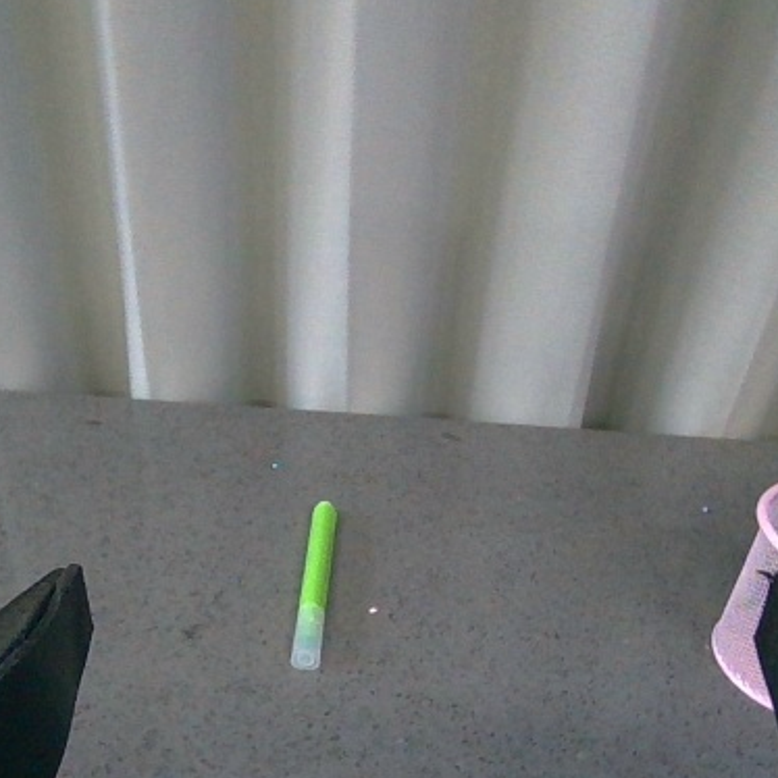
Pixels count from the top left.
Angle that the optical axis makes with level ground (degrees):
28 degrees
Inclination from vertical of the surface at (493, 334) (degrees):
4 degrees
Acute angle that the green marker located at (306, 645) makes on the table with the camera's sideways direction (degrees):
89 degrees
